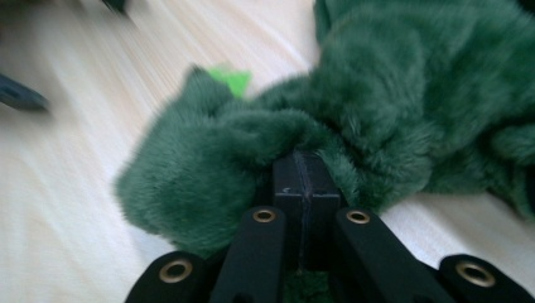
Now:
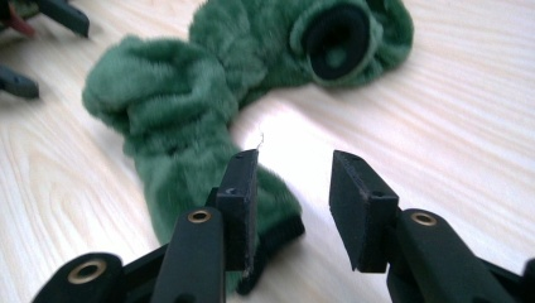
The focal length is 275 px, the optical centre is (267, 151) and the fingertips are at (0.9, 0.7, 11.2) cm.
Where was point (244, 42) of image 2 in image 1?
[418, 133]
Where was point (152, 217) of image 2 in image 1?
out of view
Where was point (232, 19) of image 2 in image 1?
[399, 74]
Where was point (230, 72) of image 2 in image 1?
[373, 179]
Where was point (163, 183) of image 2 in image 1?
out of view
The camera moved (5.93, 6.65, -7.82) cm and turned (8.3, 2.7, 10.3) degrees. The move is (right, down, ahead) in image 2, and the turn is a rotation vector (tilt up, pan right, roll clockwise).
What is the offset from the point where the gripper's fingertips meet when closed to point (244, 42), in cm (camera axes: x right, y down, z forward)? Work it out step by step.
In image 1: (418, 133)
Lens distortion: small
With the camera's turn undone = (418, 133) rotated by (-8.3, -2.7, -10.3) degrees = (399, 148)
Shift in x = 399 − 244 = 155 px
Pixels from centre = 399 − 267 = 132 px
Depth = (focal length × move right − pixels from centre × move ahead) / shift = (275 × 5.93 − 132 × (-7.82)) / 155 = (1630.75 − (-1032.24)) / 155 = 2662.99 / 155 = 17.2 cm
Right of the camera = (x − centre x) × depth / focal length = (244 − 267) × 17.2 / 275 = -1.4 cm
Down from the camera = (y − centre y) × depth / focal length = (42 − 151) × 17.2 / 275 = -6.8 cm
Offset = (right, down, depth) − fingertips = (-1.4, -6.8, 17.2) − (0.9, 0.7, 11.2) = (-2.3, -7.5, 6.0) cm
Between the fingers? no
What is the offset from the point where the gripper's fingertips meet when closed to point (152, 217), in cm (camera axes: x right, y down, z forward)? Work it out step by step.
In image 1: out of view, so can't triangulate
Estimated depth ≈ 14.5 cm
Right of the camera = (x − centre x) × depth / focal length = (152 − 267) × 14.5 / 275 = -6.1 cm
Down from the camera = (y − centre y) × depth / focal length = (217 − 151) × 14.5 / 275 = 3.5 cm
Offset = (right, down, depth) − fingertips = (-6.1, 3.5, 14.5) − (0.9, 0.7, 11.2) = (-7.0, 2.8, 3.3) cm
Between the fingers? no
